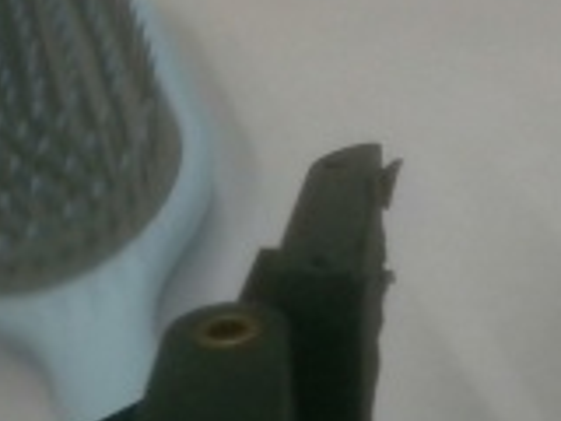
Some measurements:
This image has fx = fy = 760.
Point <359, 5>: less than 100 mm from camera?
a: No
b: Yes
a
Point <198, 163>: less than 100 mm from camera?
a: No
b: Yes
a
Point <503, 331>: less than 260 mm from camera?
a: No
b: Yes
b
Point <236, 356>: less than 100 mm from camera?
a: No
b: Yes
b
Point <447, 50>: less than 300 mm from camera?
a: Yes
b: No
a
